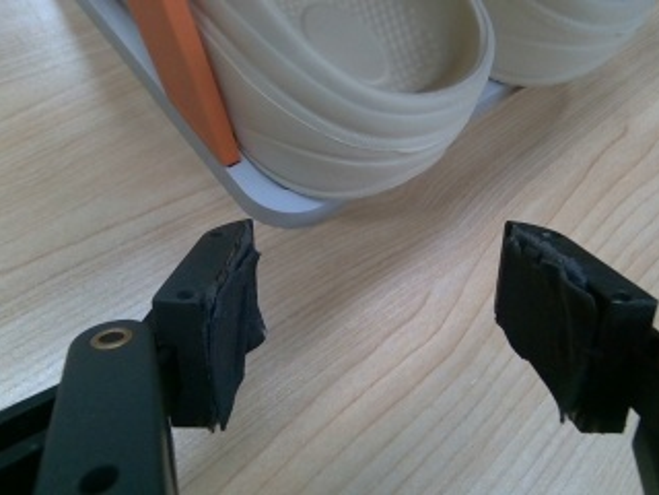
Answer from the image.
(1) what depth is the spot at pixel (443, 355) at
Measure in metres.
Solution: 0.161 m.
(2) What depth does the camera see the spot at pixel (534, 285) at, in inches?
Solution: I'd estimate 3.5 in.
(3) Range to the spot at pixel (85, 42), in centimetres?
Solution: The depth is 18.3 cm.
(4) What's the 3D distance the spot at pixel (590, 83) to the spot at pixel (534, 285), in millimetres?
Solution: Around 208 mm.
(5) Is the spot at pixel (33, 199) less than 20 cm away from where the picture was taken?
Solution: Yep.
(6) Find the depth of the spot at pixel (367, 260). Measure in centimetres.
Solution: Roughly 17.0 cm.
